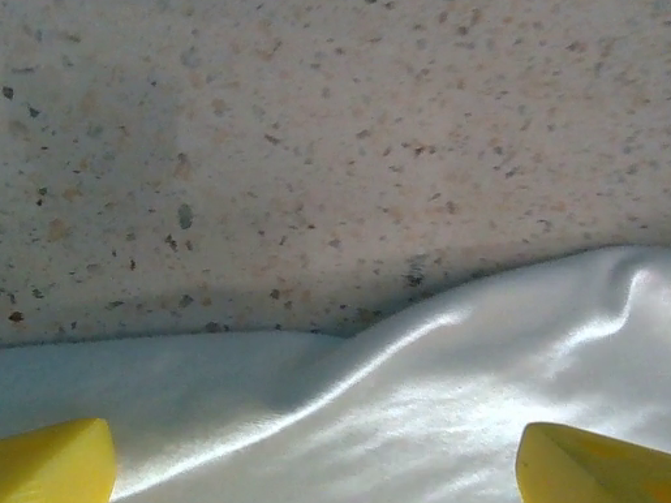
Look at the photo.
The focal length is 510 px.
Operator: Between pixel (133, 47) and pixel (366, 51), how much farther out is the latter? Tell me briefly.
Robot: Just about 20 mm.
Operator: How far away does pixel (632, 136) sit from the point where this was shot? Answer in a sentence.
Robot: Its depth is about 162 mm.
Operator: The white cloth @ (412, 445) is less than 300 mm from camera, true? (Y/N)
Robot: Y.
